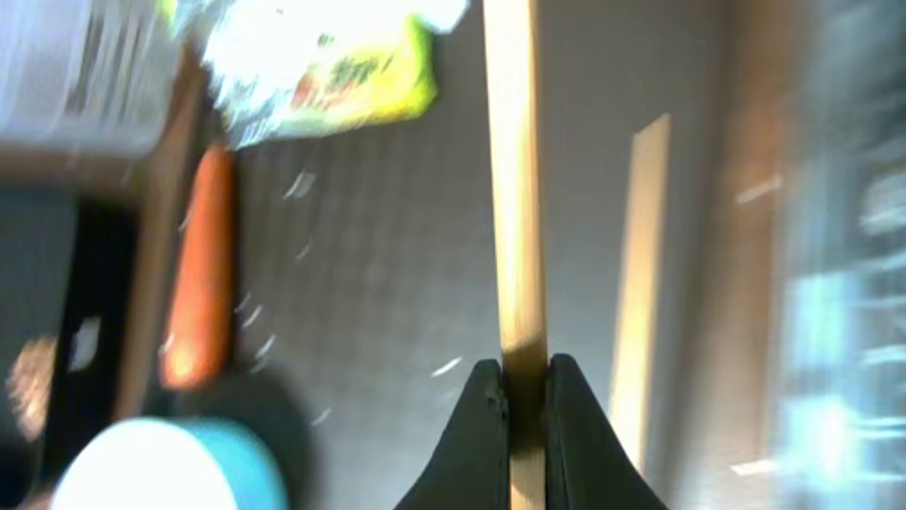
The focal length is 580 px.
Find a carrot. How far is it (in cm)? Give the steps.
Position in the image: (198, 336)
Edge pixels: (187, 386), (231, 157)
Size in the image = sqrt((231 - 187)^2 + (386 - 157)^2) = 233 px
True size ≈ 12.9 cm
Distance from the camera = focal length * true size / size in the image = 580 * 12.9 / 233 = 32.1 cm
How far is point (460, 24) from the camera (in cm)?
31.6
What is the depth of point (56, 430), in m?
0.323
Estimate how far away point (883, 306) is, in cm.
23.6
